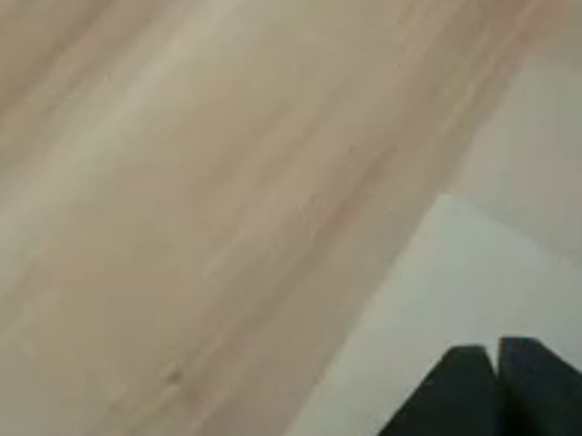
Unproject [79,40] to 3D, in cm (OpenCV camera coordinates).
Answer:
(-3.0, -2.5, 14.2)

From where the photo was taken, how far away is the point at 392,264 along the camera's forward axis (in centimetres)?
12.8

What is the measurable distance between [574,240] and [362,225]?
29 millimetres

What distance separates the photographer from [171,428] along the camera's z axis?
4.60 inches

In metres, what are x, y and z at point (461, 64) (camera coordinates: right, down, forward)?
(0.026, -0.023, 0.145)

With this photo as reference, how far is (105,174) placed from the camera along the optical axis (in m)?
0.132

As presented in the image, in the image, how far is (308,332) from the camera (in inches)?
4.86

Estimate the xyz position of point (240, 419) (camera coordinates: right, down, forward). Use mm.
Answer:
(-6, 24, 118)

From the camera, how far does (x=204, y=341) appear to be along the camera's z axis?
0.122 m

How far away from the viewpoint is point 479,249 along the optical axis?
129 millimetres

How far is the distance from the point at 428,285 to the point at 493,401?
4.1 cm

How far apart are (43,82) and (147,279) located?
0.110 ft

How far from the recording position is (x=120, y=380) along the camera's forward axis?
0.391 feet

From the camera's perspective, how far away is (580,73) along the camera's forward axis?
0.474 feet

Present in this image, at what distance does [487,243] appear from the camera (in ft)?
0.426
